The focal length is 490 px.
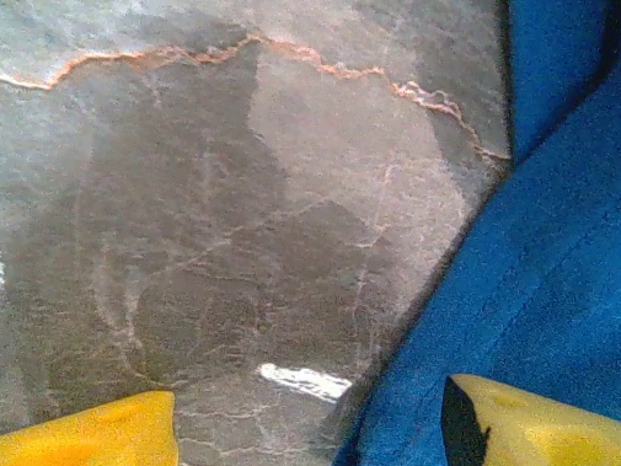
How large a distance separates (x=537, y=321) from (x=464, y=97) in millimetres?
50

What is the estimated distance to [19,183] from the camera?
0.08 m

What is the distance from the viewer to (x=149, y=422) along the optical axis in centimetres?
7.6

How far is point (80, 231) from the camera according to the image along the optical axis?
8.1 centimetres

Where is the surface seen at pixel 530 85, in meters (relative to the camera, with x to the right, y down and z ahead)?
(0.042, -0.028, 0.092)

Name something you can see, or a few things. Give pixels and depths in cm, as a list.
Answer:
- blue t-shirt [582,233]: 9.7 cm

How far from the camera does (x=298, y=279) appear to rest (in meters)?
0.09

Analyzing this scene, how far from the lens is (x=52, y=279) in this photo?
0.268 feet

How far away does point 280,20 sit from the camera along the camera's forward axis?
0.262 feet

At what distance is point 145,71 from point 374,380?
76 millimetres

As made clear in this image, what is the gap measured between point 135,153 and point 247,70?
0.91 inches

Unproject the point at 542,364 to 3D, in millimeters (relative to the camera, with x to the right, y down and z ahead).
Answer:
(51, 29, 107)

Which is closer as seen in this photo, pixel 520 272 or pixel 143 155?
pixel 143 155

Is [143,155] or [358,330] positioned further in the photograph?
[358,330]

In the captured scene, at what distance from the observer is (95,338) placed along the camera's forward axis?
0.09 m

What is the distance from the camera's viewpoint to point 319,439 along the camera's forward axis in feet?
0.35
